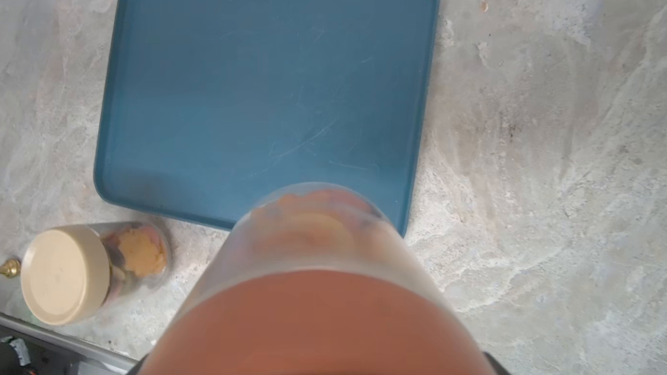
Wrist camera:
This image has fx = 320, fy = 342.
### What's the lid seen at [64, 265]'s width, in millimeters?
84 millimeters

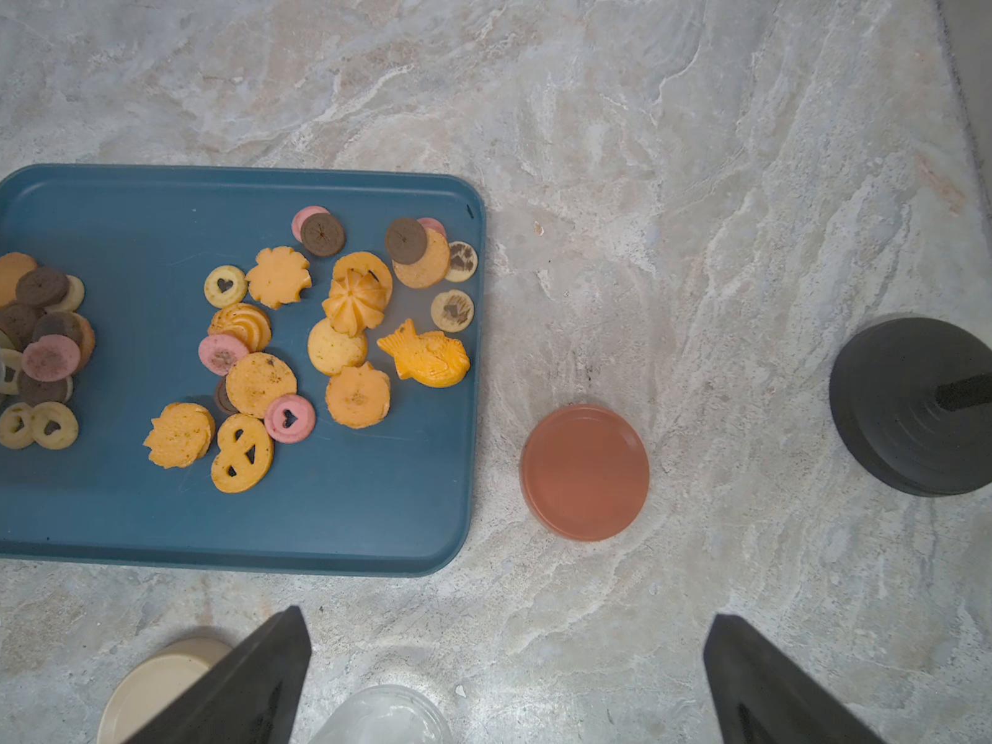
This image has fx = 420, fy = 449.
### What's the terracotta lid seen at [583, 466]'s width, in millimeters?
83 millimeters

